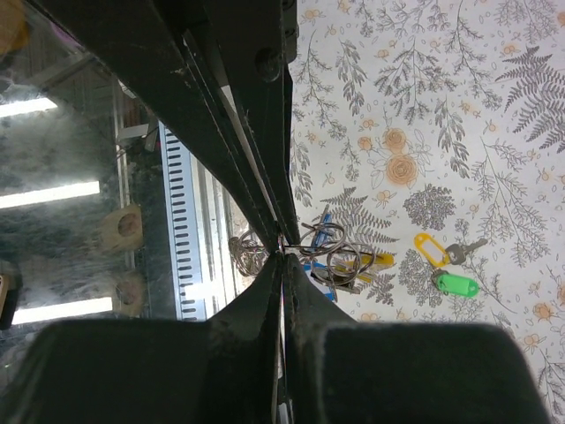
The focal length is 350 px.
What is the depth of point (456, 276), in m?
0.421
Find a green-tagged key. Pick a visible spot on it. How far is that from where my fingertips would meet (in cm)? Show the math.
Where the fingertips would meet: at (283, 259), depth ~ 14.9 cm
Green-tagged key: at (454, 284), depth ~ 41.9 cm
Ahead = object depth - fingertip depth = 41.9 - 14.9 = 27.0 cm
Right of the fingertips ~ 20.6 cm
Down from the fingertips ~ 6.5 cm
Total distance = sqrt(ahead**2 + right**2 + down**2) = sqrt(27.0**2 + 20.6**2 + 6.5**2) = 34.6 cm
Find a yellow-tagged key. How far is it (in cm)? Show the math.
Position in the image: (425, 242)
Edge pixels: (417, 235), (445, 264)
Size in the image = sqrt((445 - 417)**2 + (264 - 235)**2) = 40 px
Actual size ~ 4.9 cm
Depth = focal length * actual size / size in the image = 350 * 4.9 / 40 = 42.9 cm
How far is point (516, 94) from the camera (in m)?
0.438
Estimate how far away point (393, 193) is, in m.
0.442
